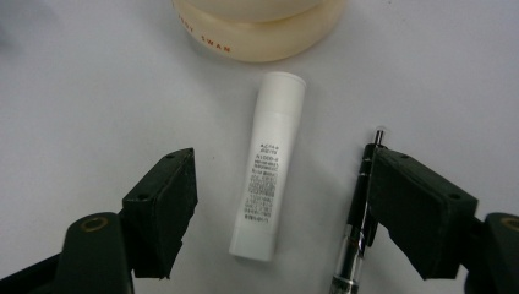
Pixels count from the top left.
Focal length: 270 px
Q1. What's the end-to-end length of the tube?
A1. 3 inches.

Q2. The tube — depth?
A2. 5 inches.

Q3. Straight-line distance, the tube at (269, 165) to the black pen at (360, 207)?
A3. 2 inches.

